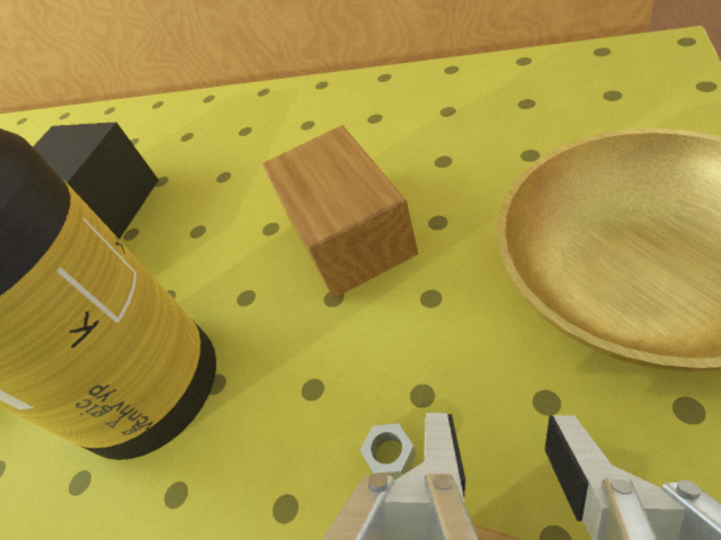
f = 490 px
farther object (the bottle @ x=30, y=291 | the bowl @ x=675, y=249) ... the bowl
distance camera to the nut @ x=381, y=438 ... 17 centimeters
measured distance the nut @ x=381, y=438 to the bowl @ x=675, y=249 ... 14 centimeters
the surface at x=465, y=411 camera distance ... 18 centimeters
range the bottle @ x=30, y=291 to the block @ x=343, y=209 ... 11 centimeters
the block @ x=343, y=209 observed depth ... 20 centimeters
